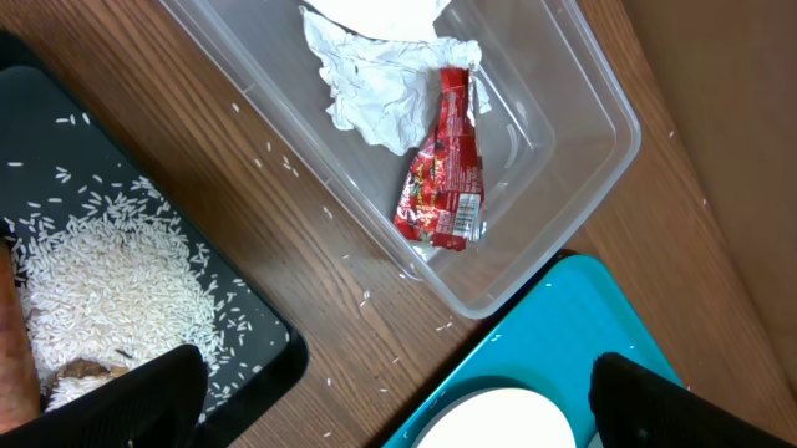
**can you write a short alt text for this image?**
overhead view of a wooden table with a tray of spilled grains, a clear bin of litter and a blue tray.

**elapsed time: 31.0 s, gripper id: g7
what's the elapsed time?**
31.0 s

**Distance between end-effector fingertips and the black tray @ column 269, row 342?**
Looks like 233 mm.

**how far do the fingers have to go forward to get to the tub @ column 585, row 162**
Roughly 222 mm ahead of the tips.

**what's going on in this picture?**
a gripper's black fingers are over a wooden table with a black tray of white rice-like grains, a clear plastic container holding a red wrapper and crumpled white paper, and a blue tray with a round white object.

**Must the jaws be moved left so they line up with the wrapper @ column 445, row 168? Answer yes or no.**
no

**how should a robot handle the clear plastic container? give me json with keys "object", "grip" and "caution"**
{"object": "clear plastic container", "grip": "hold it gently by the rim", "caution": "keep it level so the things inside don't fall out"}

